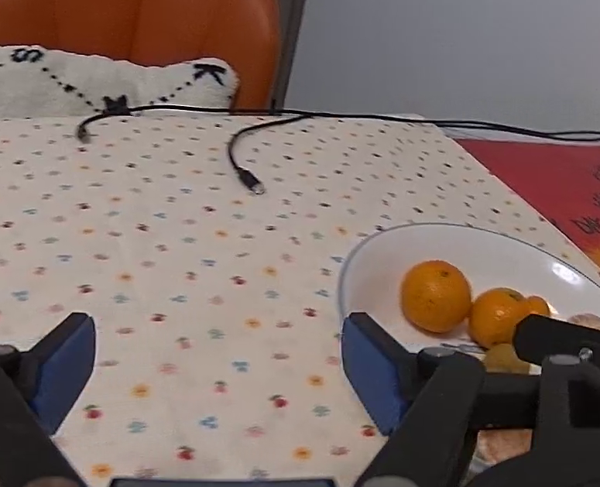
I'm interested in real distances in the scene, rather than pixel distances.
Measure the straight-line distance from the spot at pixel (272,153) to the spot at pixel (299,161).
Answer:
2.4 cm
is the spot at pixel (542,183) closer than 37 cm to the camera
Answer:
nope
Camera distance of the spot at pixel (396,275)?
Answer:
34.3 cm
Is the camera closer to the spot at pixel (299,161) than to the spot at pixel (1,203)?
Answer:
nope
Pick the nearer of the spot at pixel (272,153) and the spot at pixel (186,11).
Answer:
the spot at pixel (272,153)
